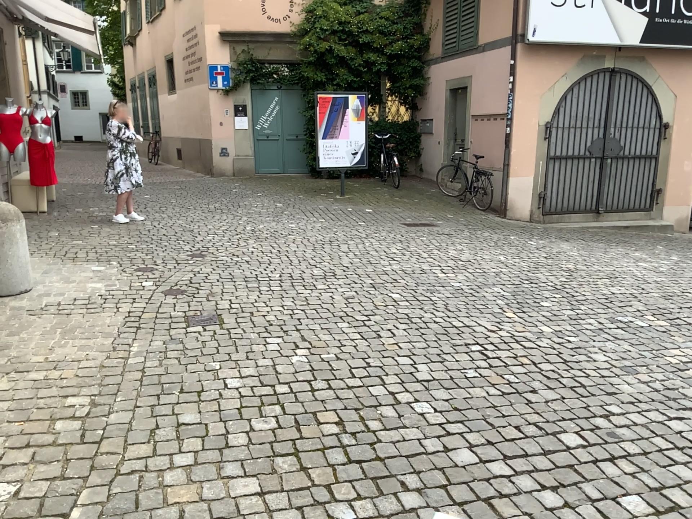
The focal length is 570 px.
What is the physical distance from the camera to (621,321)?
15.3 feet

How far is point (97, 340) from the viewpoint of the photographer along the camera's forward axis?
3.57 m

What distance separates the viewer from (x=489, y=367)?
3.51 m

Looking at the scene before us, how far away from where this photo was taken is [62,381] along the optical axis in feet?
9.82

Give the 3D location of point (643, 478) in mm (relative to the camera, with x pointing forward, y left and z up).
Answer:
(2438, -1291, -931)

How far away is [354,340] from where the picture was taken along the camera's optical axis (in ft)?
12.5

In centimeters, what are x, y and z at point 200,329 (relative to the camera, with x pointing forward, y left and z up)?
(384, 94, -47)

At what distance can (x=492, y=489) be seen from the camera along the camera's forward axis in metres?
2.30

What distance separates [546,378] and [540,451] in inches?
34.7

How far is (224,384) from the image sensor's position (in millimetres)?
3061

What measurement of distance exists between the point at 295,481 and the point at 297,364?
111 centimetres

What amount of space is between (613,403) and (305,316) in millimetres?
2104

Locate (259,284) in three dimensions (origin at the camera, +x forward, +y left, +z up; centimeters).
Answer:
(498, 70, -21)

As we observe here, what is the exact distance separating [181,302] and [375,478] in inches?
100

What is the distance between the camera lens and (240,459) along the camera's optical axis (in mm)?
2391

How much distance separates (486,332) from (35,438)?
115 inches

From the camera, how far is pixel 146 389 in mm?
2959

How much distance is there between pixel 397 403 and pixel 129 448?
4.28 ft
